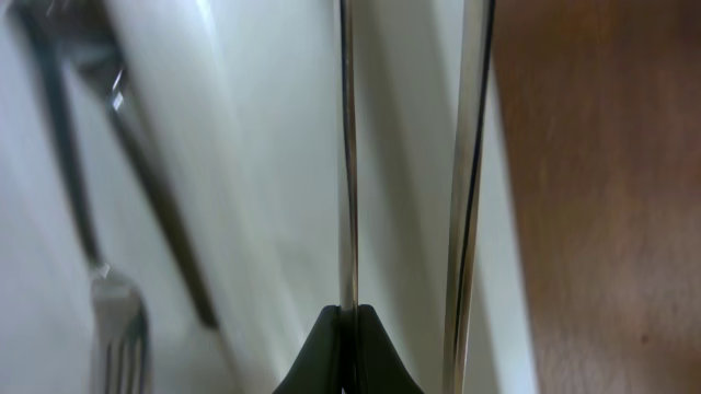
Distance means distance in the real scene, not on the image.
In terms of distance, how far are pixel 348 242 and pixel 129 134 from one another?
0.373 feet

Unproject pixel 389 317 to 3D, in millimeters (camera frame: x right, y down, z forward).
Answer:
(20, 64, 188)

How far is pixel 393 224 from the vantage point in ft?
0.584

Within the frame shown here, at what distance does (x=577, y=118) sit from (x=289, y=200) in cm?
14.7

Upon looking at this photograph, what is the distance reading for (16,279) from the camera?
6.18 inches

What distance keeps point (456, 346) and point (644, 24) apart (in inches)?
7.27

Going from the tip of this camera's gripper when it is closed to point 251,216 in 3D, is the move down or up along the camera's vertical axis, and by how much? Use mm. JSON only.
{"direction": "up", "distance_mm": 25}

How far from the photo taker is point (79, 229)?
6.55 inches

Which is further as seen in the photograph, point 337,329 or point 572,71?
point 572,71

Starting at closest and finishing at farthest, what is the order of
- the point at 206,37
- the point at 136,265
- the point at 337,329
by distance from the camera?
1. the point at 337,329
2. the point at 206,37
3. the point at 136,265

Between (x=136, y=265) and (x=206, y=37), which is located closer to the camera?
(x=206, y=37)

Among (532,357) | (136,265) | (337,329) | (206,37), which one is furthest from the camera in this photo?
(532,357)

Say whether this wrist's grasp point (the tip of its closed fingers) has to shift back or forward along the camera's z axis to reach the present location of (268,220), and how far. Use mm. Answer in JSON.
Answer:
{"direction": "forward", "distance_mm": 74}

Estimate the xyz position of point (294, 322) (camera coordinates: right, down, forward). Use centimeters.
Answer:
(-2.9, 6.3, 17.9)

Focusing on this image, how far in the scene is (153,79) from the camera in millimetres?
156

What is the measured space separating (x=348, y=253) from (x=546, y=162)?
0.358 feet

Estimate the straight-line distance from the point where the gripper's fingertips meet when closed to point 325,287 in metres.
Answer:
0.087

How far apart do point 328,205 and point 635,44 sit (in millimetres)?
167

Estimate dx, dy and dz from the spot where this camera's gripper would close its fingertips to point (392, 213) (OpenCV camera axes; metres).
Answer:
(0.021, -0.026, 0.082)

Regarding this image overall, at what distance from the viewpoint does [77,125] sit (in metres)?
0.158

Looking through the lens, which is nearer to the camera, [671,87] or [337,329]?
[337,329]

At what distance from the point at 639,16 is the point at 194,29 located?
0.670ft

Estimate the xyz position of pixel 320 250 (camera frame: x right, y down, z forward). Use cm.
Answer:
(-1.6, 2.6, 17.7)

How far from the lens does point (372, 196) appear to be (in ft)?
0.571

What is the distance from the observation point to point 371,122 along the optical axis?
167mm

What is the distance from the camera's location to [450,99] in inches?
6.55

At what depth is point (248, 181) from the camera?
166mm
